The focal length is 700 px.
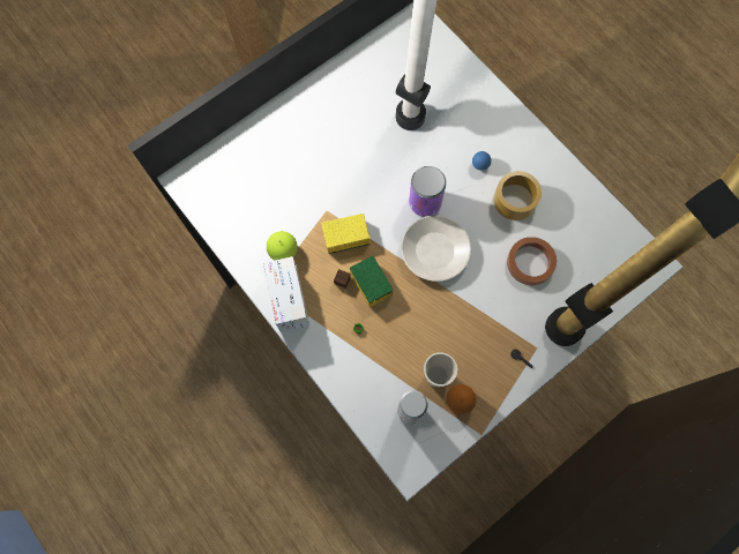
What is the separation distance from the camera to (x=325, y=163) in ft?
5.26

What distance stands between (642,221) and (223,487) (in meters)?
1.70

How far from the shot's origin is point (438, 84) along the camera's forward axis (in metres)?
1.66

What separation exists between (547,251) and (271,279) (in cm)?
59.0

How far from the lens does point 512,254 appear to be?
4.954ft

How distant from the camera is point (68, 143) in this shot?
2.61 meters

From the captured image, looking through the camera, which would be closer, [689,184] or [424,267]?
[424,267]

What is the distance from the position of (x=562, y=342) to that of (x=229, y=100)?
0.88 m

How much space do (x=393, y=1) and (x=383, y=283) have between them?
693 mm

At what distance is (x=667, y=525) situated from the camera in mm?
1041

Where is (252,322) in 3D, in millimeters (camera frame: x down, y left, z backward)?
(156, 401, -2406)

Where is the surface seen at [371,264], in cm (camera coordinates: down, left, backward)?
(-2.6, -0.4, -148.9)

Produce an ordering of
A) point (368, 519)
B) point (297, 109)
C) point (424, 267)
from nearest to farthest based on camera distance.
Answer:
1. point (424, 267)
2. point (297, 109)
3. point (368, 519)

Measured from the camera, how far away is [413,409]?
130.7cm

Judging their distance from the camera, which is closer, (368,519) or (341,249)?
(341,249)

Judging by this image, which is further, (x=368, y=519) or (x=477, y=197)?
(x=368, y=519)

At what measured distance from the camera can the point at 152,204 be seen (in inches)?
99.84

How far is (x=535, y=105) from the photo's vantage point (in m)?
2.64

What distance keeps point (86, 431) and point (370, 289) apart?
133.4 cm

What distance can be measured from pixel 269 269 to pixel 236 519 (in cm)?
111.9

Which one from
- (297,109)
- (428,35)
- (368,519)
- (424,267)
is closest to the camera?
(428,35)

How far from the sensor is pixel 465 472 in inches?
88.83

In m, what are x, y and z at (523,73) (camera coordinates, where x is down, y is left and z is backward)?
(-0.777, -0.588, -2.684)
